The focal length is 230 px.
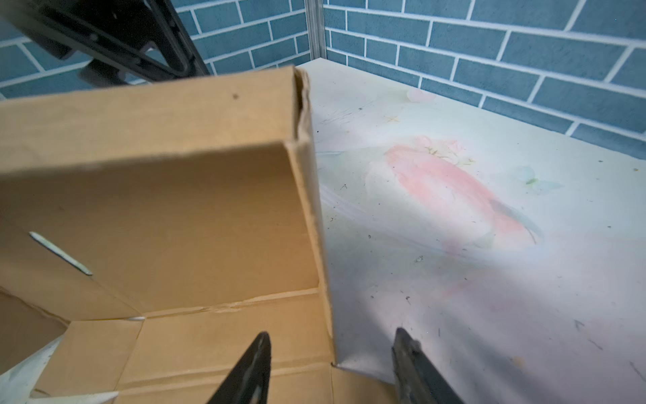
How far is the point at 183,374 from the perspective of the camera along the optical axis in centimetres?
15.6

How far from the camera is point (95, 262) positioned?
13.6 cm

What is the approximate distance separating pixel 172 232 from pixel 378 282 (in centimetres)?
15.0

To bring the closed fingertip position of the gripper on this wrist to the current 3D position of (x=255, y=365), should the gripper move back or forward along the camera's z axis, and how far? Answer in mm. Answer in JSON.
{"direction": "back", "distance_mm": 21}

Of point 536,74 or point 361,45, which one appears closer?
point 536,74

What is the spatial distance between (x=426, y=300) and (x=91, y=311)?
10.08 inches

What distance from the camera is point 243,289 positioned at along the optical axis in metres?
0.173

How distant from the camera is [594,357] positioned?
0.482 ft

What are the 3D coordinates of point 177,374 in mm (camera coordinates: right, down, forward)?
(-104, 105, 156)

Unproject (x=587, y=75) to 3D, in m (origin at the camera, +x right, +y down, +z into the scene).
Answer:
(0.324, -0.161, 0.286)

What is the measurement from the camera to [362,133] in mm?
340

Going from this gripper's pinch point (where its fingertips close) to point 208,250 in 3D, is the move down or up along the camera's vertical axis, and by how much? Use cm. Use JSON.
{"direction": "up", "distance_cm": 2.8}

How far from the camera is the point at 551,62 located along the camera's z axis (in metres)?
0.305

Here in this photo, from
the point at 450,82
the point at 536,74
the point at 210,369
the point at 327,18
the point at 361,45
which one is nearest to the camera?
the point at 210,369

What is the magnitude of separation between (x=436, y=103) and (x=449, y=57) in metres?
0.090

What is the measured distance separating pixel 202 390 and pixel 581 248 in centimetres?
31.7

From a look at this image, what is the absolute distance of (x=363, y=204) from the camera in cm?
24.8

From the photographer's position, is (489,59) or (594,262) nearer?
(594,262)

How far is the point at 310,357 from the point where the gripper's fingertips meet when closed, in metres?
0.077

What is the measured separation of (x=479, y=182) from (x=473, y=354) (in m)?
0.175

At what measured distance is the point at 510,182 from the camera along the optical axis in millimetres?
254

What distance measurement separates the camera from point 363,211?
0.241 meters

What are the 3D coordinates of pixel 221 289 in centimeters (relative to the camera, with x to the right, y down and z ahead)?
(-8.0, 5.4, 17.0)

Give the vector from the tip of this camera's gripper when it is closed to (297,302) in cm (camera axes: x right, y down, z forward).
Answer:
(-2.4, 1.7, 8.8)

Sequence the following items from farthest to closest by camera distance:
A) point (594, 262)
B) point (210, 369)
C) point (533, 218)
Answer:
1. point (533, 218)
2. point (594, 262)
3. point (210, 369)

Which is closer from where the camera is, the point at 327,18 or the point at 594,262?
the point at 594,262

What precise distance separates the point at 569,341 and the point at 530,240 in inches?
3.16
